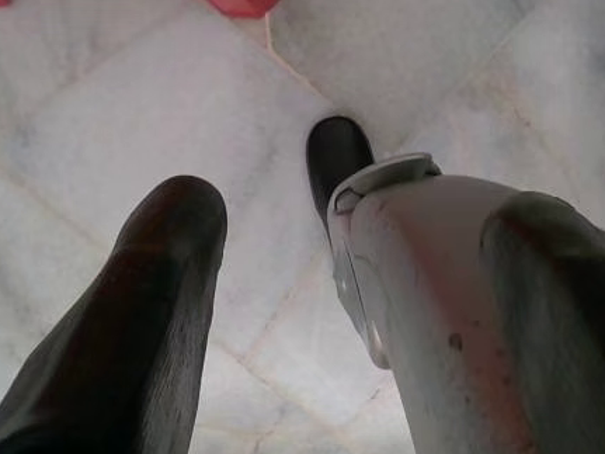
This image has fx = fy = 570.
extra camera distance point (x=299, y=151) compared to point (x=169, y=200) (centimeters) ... 51
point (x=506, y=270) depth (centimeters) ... 9
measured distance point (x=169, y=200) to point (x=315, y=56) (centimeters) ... 52
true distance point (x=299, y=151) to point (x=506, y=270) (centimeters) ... 52
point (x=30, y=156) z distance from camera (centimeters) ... 62
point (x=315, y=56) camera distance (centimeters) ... 58
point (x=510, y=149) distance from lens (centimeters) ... 59
